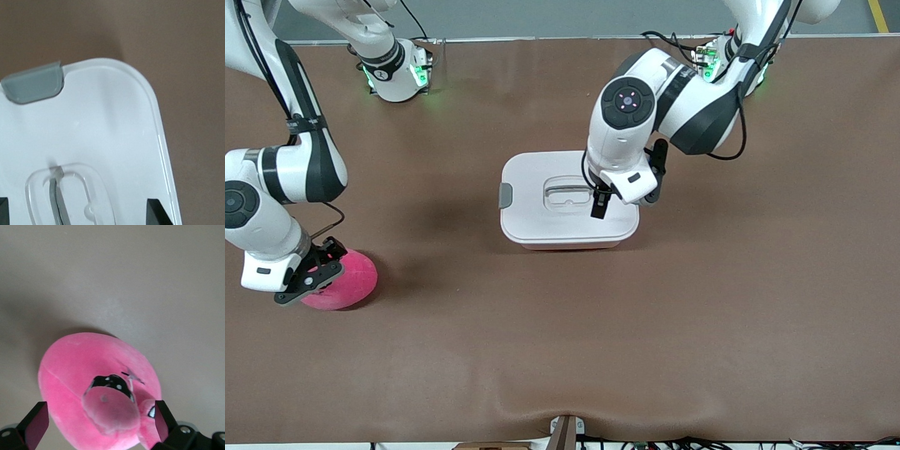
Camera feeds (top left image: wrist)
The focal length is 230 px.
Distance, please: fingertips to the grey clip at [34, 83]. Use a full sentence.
The grey clip at [34, 83] sits 13.2 centimeters from the gripper's fingertips.
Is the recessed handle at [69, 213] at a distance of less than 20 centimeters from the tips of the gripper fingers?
yep
